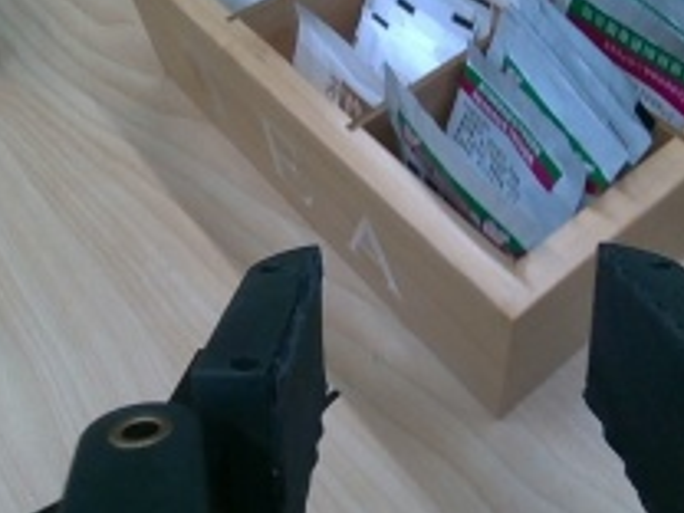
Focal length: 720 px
- the point at (14, 314)/the sachets at (560, 70) farther from lens: the point at (14, 314)
- camera range to the point at (166, 383): 264 millimetres
- the point at (639, 27) depth value: 217 millimetres
- camera range to the point at (665, 195): 194 millimetres
